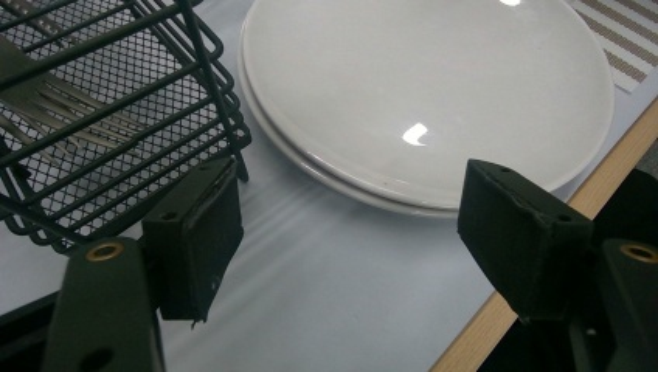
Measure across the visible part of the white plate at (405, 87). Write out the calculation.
Actual size ~ 18.5 cm
Edge pixels: (261, 104), (612, 104)
Size in pixels = 612 - 261 = 351 px
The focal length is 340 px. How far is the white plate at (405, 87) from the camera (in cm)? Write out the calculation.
Depth = focal length * actual size / size in pixels = 340 * 18.5 / 351 = 17.9 cm
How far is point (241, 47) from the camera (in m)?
0.179
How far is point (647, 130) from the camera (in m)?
0.208
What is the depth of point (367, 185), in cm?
14.5
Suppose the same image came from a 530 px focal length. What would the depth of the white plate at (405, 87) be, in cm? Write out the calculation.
Depth = focal length * actual size / size in pixels = 530 * 18.5 / 351 = 27.9 cm
